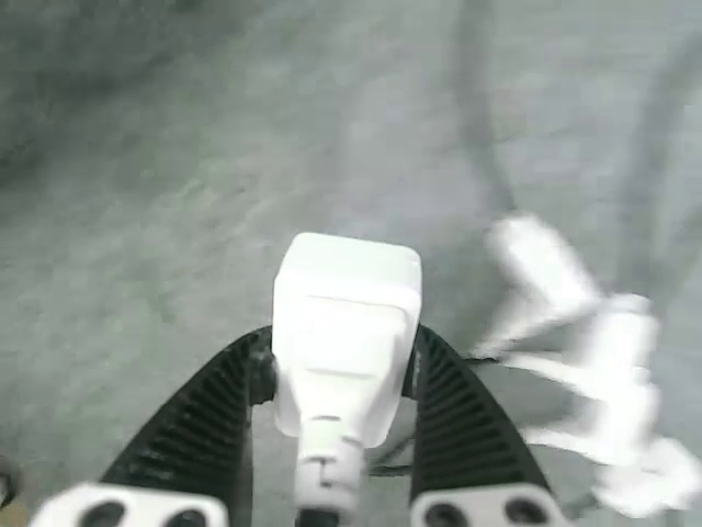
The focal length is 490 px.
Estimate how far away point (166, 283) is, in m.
0.23
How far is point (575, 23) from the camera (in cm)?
21.6
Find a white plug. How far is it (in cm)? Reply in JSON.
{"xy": [554, 290], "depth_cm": 23.2}
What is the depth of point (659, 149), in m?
0.24
